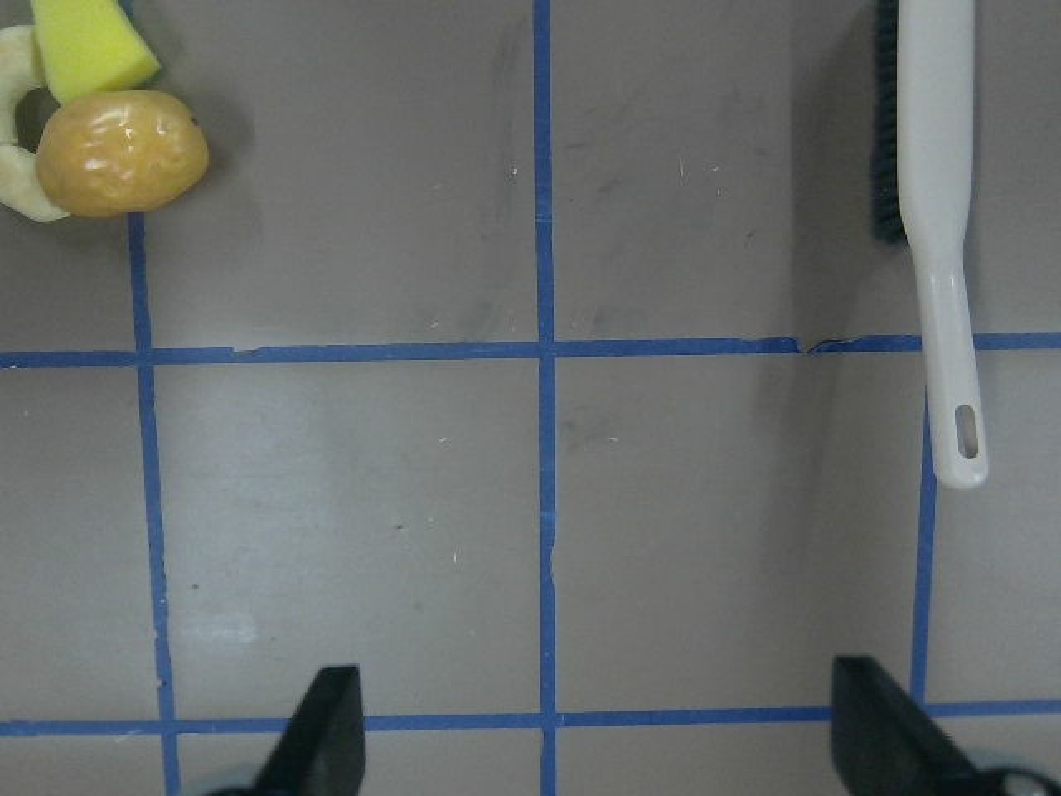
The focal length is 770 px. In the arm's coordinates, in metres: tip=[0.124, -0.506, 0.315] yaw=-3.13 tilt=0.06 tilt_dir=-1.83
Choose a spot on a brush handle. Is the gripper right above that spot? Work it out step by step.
Brush handle: at (937, 29)
Going straight down, the gripper lands at: (550, 471)
Gap right in the picture ≈ 0.208 m
Gap up in the picture ≈ 0.238 m
Picture right, in the arm's axes = (cos(yaw), sin(yaw)) = (cos(-3.13), sin(-3.13)) = (-1.000, -0.012)
Picture up, in the arm's axes = (-sin(yaw), cos(yaw)) = (0.012, -1.000)
Move = gap right × picture right + gap up × picture up = 0.208 × (-1.000, -0.012) + 0.238 × (0.012, -1.000) = (-0.205, -0.240) m
New position = tip + move = (0.124, -0.506) + (-0.205, -0.240) = (-0.081, -0.746) m
Length of the move = √((-0.205)² + (-0.240)²) = 0.316 m
Lined up (within 0.02 m)? 0.316 ≥ 0.02, so no
